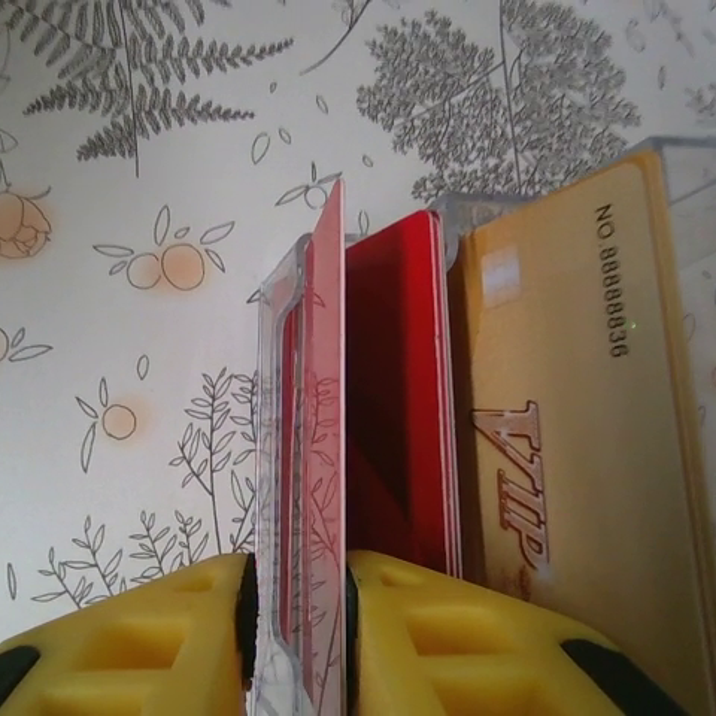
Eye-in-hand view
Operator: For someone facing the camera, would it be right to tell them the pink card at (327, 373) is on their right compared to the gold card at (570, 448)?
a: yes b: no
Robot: a
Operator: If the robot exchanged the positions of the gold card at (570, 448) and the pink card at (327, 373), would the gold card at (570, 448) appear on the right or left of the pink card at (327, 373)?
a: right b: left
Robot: b
